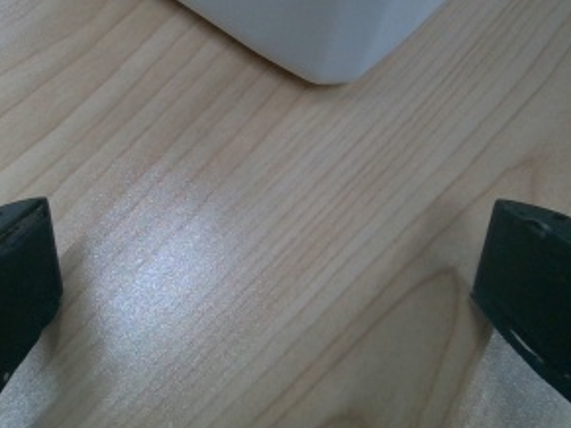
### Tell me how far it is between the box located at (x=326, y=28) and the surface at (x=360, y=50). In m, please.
around 0.010 meters

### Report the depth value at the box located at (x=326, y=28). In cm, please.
around 9.9 centimeters

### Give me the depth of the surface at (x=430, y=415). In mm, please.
around 92 millimeters

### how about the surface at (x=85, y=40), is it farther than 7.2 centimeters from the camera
yes

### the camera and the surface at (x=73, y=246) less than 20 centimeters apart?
yes

